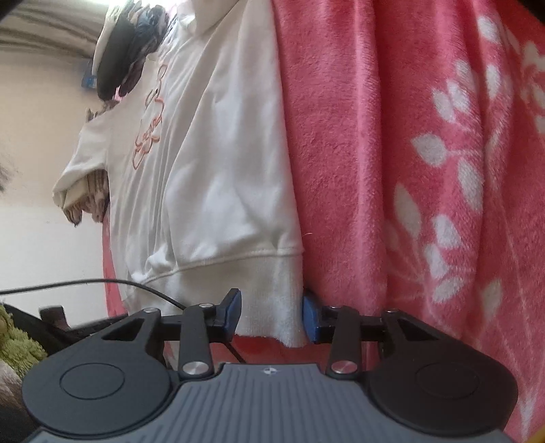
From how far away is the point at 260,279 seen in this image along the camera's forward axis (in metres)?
0.161

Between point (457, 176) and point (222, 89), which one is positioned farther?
point (222, 89)

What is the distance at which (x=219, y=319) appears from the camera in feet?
0.297

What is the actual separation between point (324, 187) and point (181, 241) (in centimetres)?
13.4

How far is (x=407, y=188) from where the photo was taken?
0.356 ft

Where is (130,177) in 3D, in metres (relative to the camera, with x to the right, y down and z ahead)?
(-0.238, -0.092, 0.373)

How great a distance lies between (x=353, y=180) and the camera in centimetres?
12.8

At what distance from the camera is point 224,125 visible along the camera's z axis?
0.191 meters

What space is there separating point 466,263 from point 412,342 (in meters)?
0.050

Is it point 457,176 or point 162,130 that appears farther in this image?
point 162,130

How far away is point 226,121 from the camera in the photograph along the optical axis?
189 mm

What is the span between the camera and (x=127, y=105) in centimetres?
50.2

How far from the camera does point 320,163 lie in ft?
0.469

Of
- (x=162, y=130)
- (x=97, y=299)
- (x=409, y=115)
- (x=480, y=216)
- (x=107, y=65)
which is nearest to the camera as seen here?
(x=480, y=216)

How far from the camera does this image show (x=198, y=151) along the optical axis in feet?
0.681

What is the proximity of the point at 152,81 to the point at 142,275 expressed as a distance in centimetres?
33.9

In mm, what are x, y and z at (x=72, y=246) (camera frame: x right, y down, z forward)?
(-1169, 86, 1141)

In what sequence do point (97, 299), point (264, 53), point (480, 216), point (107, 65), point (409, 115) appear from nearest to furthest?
point (480, 216), point (409, 115), point (264, 53), point (107, 65), point (97, 299)

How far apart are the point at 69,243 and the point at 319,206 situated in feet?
5.142

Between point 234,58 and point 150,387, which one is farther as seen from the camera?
point 234,58

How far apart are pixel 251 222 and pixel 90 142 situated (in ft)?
2.086

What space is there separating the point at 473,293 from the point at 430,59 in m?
0.115

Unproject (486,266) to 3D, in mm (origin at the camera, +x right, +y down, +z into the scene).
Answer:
(90, 15, 78)
